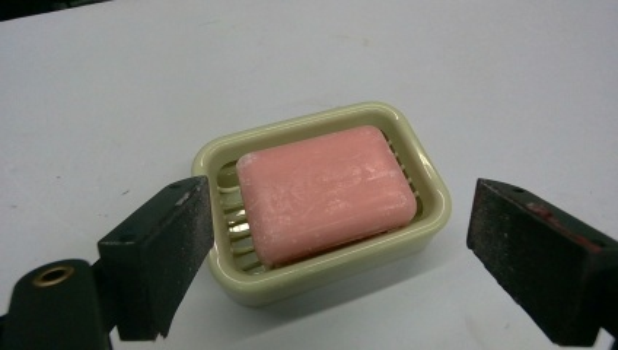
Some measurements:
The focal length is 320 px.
The pink soap bar width?

5.2 cm

From where this photo was taken, how far away is the soap dish?

13.7 cm

Estimate the physical length of the pink soap bar from the picture.

7.4 cm

What distance is the pink soap bar from the camera at?

14.5 cm

